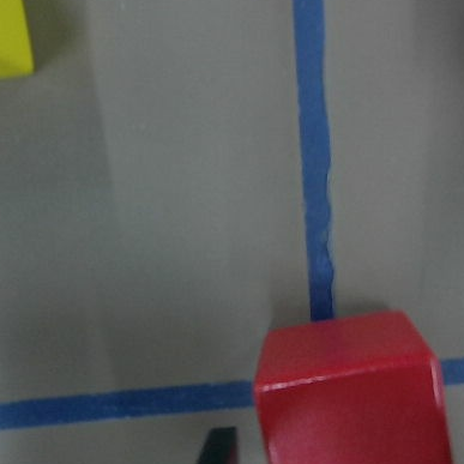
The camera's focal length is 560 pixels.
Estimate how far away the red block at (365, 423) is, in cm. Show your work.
True size ≈ 4.8 cm
Endpoints: (265, 439), (444, 412)
Size in the image = √((444 - 265)² + (439 - 412)²) = 181 px
Distance from the camera = focal length × true size / size in the image = 560 × 4.8 / 181 = 14.9 cm
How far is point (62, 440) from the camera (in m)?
0.193
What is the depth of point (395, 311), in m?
0.189
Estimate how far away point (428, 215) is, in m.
0.192
